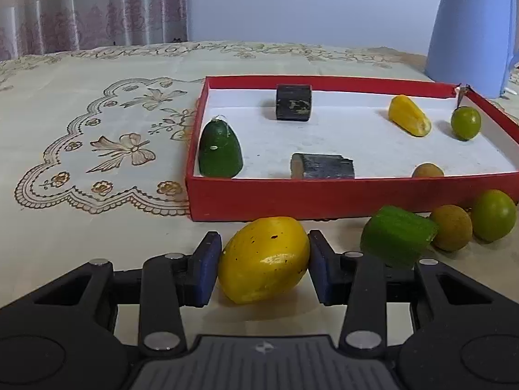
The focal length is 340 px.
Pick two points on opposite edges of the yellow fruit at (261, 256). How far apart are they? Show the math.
True size ≈ 3.4 cm
Edge pixels: (254, 220), (271, 299)
Apparent size = √((271 − 254)² + (299 − 220)²) = 81 px
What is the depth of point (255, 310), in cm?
15.6
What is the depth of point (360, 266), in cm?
9.5
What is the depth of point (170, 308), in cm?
7.1
